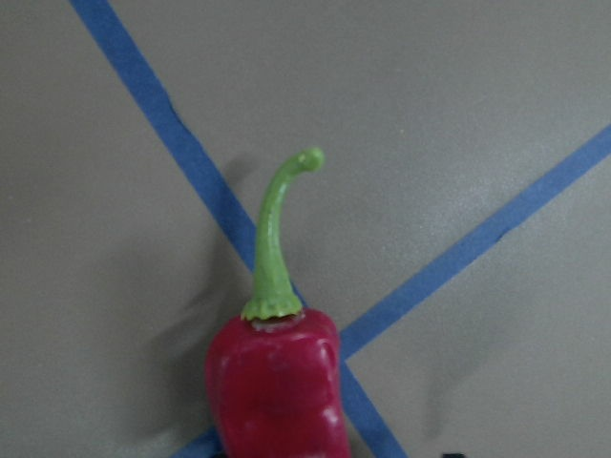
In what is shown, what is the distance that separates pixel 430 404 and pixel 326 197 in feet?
0.284

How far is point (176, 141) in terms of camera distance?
14.5 centimetres

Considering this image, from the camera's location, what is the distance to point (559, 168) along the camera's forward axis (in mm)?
175

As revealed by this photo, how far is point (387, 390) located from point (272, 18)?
13.7 cm

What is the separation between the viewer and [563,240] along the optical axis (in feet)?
0.576

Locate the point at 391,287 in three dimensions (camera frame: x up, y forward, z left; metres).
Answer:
(-0.021, 0.161, -0.031)

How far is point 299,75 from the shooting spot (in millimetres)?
153

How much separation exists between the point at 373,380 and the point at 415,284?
1.49 inches

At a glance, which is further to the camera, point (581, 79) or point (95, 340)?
point (581, 79)

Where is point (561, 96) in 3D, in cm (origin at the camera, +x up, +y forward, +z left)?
(5.3, 17.4, -10.1)

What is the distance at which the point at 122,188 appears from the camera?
0.142 meters

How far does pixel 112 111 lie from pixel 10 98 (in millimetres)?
30

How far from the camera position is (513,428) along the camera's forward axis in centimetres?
17.3

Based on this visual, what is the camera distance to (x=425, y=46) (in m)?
0.162

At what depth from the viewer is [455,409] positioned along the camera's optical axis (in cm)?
16.8

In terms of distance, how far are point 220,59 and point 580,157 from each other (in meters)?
0.144

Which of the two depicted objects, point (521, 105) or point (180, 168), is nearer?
point (180, 168)

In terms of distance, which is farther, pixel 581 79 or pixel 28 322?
pixel 581 79

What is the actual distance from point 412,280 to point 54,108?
5.22 inches

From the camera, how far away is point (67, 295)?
0.456ft

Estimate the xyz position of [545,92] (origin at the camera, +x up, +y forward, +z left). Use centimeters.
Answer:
(5.4, 17.2, -9.4)
